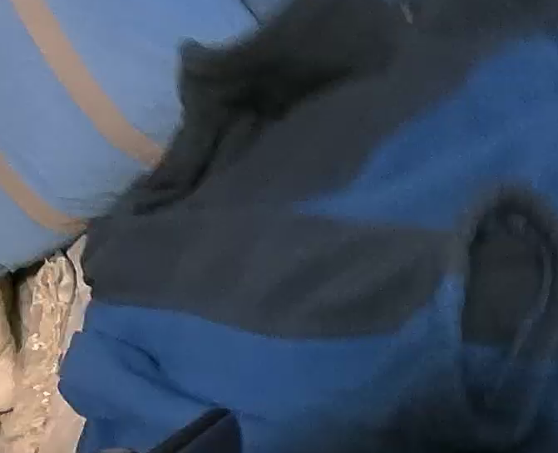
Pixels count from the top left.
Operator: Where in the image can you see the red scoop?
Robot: no red scoop visible
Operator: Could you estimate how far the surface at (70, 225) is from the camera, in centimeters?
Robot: 74.6 cm
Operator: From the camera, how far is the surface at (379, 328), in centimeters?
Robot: 26.7 cm
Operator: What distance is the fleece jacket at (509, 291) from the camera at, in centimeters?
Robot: 22.5 cm
